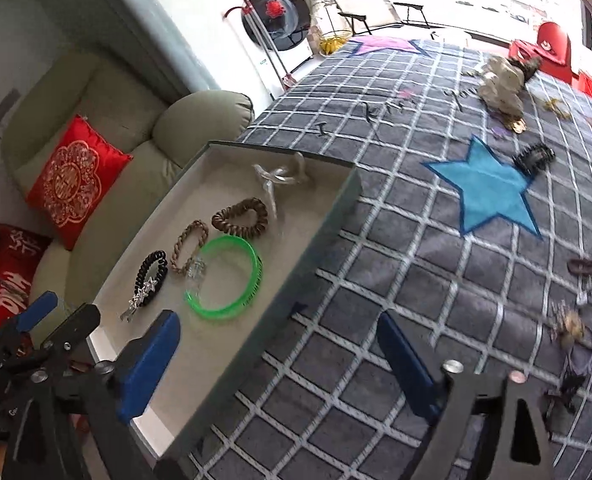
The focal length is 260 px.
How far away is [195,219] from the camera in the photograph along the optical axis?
0.914 feet

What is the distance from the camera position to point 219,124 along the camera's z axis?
1.741 ft

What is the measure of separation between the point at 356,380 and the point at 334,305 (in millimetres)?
59

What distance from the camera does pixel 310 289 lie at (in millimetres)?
200

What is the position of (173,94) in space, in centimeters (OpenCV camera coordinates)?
(-47.8, -58.8, 83.8)

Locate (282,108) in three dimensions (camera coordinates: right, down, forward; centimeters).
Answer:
(-1.8, -19.8, 35.6)

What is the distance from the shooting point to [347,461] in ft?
0.41

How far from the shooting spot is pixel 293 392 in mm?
163

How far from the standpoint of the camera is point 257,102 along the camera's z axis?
1.14 meters

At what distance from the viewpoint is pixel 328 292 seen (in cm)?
19.5

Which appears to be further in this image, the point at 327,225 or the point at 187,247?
the point at 187,247

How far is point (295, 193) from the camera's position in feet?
0.82

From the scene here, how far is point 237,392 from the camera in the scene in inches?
6.82

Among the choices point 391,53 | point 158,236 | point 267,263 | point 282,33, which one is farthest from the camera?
point 282,33

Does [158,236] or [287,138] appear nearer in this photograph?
[158,236]

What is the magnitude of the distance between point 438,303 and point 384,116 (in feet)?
0.74

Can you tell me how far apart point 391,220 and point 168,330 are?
18.2 centimetres

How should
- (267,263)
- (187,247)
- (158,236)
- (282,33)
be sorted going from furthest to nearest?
(282,33) → (158,236) → (187,247) → (267,263)

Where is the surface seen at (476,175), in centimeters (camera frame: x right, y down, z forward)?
(17.4, -6.2, 19.9)

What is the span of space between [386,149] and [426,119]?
2.99 inches

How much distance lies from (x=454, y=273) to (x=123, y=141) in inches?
41.84

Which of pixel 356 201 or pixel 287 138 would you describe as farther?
pixel 287 138

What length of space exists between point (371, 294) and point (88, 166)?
0.94m
